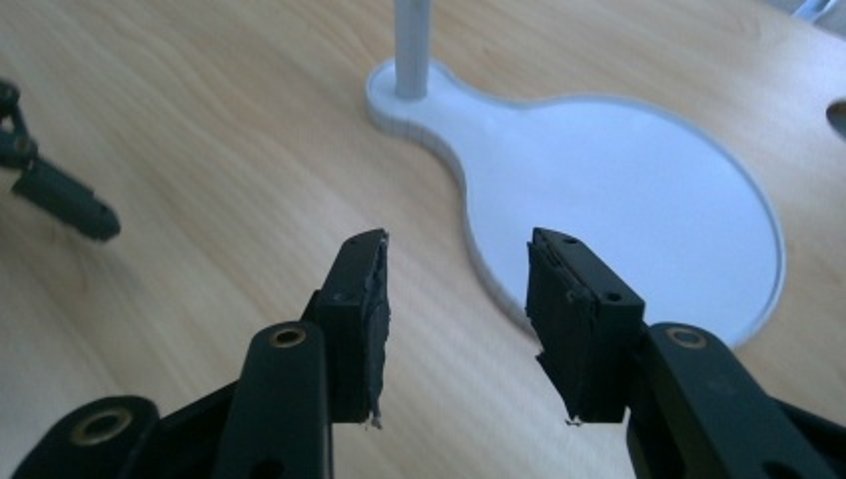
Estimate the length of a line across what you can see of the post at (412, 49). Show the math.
True size: about 1.8 cm
Endpoints: (396, 49), (427, 49)
Apparent size = 427 - 396 = 31 px
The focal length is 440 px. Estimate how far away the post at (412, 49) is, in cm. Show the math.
Depth = focal length * true size / apparent size = 440 * 1.8 / 31 = 25.5 cm
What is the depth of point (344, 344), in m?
0.07
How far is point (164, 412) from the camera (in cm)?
19.3
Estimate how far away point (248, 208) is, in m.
0.25
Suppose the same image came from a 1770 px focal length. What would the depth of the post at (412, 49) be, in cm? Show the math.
Depth = focal length * true size / apparent size = 1770 * 1.8 / 31 = 102.8 cm
